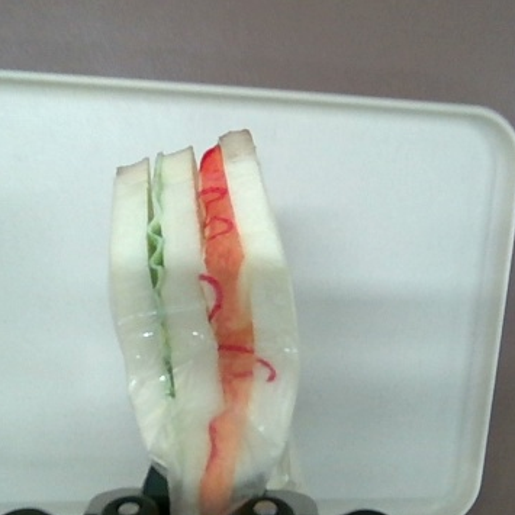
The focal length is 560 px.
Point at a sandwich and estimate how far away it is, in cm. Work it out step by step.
Position in the image: (203, 322)
Opposite edges: (129, 394), (299, 364)
Size in the image = √((299 - 129)² + (394 - 364)²) = 173 px
Real size ≈ 4.4 cm
Distance from the camera = focal length · real size / size in the image = 560 · 4.4 / 173 = 14.2 cm
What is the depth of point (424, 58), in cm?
32.2
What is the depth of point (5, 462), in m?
0.333
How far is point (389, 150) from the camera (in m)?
0.328
